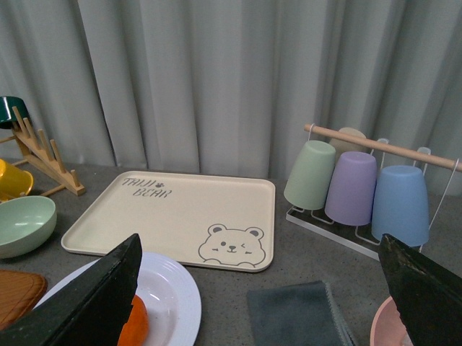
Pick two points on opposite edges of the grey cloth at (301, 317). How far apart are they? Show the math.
True span ≈ 12.3 cm
Edges: (251, 325), (340, 312)
Span in the image = sqrt((340 - 251)^2 + (325 - 312)^2) = 90 px
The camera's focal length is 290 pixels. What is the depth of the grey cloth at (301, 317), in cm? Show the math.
Depth = focal length * true span / span in the image = 290 * 12.3 / 90 = 39.6 cm
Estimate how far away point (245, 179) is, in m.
0.708
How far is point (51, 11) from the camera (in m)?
0.581
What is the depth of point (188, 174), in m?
0.729
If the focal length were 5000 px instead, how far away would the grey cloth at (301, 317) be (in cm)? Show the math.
Depth = focal length * true span / span in the image = 5000 * 12.3 / 90 = 683.3 cm
